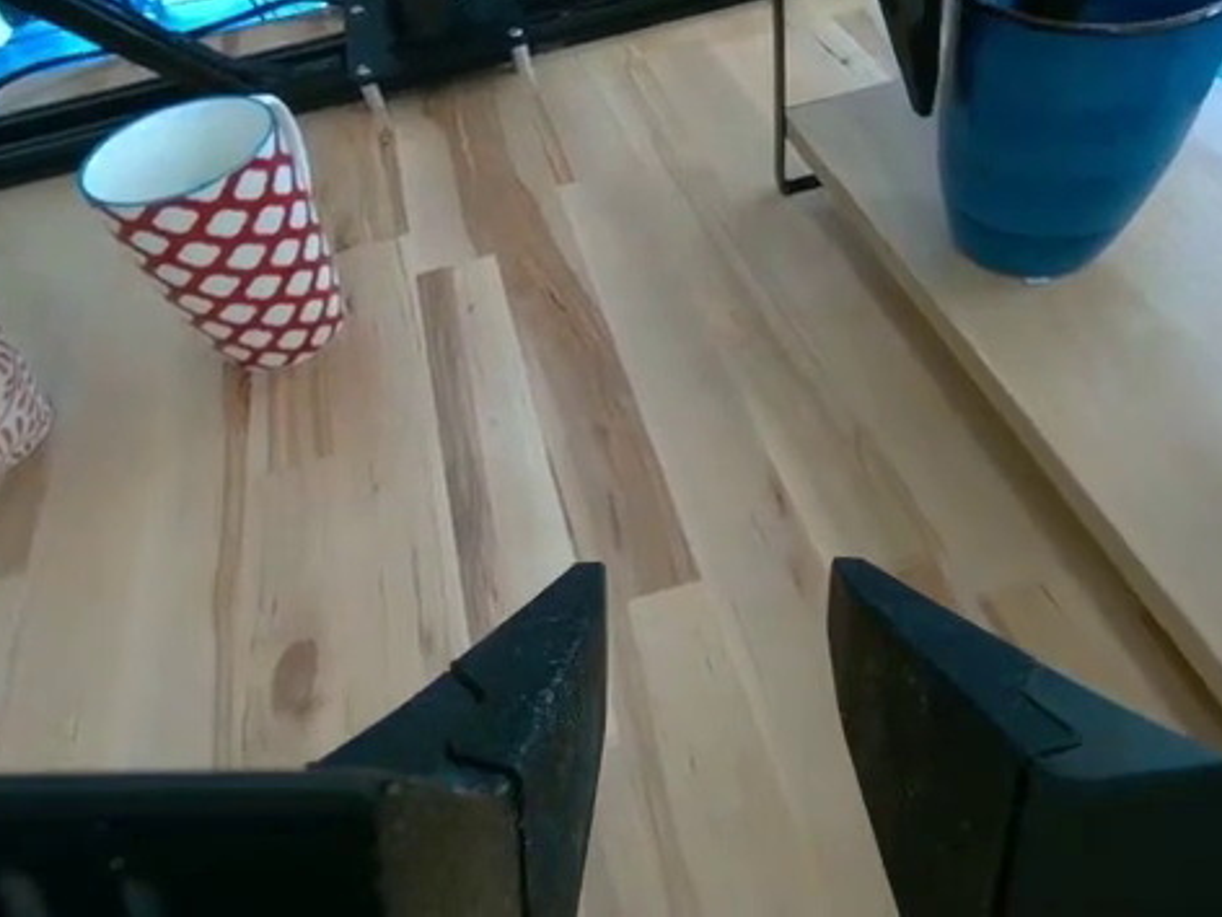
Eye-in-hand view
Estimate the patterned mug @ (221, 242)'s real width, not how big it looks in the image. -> about 8.2 centimeters
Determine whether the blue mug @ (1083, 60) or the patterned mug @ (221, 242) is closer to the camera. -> the blue mug
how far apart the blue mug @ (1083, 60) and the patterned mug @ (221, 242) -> about 32.6 centimeters
